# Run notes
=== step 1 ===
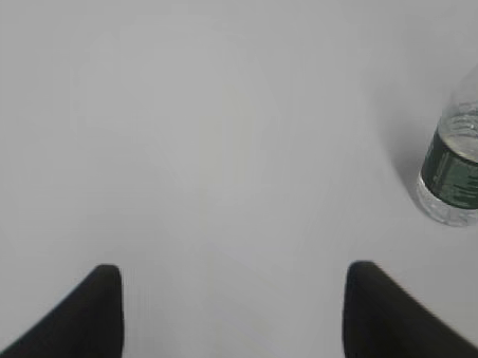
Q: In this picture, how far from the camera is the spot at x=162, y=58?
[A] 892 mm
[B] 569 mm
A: [B]
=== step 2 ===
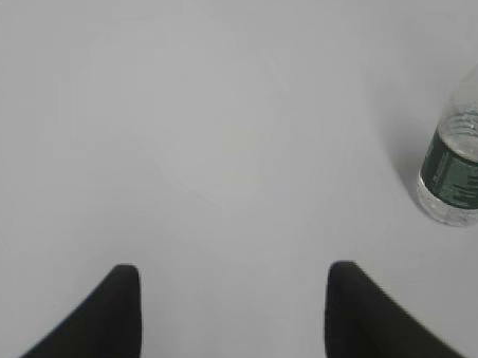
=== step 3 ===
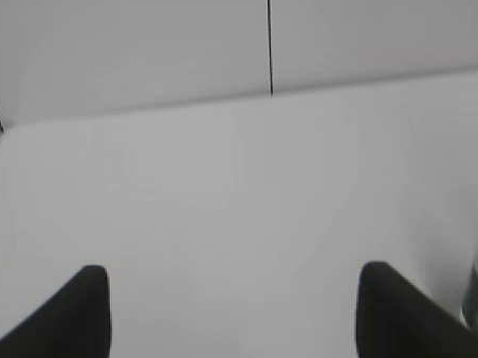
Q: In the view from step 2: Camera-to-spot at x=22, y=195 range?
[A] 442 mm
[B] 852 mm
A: [A]
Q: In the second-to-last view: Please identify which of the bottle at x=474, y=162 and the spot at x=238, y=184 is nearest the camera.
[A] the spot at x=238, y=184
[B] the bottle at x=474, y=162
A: [B]
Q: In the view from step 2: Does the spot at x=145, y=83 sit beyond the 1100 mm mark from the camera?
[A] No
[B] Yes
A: [A]
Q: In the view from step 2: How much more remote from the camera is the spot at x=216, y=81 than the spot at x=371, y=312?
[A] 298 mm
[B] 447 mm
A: [B]
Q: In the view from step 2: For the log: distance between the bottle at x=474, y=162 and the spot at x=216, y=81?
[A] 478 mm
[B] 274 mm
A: [B]
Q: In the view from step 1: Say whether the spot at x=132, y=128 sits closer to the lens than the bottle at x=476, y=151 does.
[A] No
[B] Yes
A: [A]
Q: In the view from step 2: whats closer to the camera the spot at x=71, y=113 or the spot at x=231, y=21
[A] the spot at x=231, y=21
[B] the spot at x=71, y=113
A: [B]
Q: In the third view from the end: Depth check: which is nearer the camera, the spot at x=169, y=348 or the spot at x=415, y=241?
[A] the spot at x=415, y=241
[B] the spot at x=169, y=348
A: [B]
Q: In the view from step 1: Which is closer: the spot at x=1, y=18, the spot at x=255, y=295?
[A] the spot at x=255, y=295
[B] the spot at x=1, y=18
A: [A]
